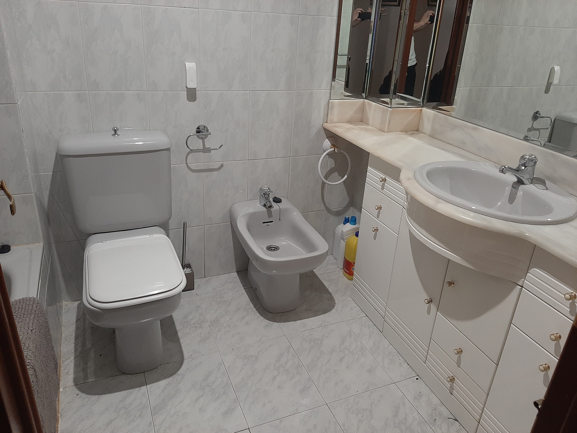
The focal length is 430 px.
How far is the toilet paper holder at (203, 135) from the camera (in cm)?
197.3
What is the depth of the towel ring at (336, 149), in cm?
227.8
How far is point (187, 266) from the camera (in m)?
2.091
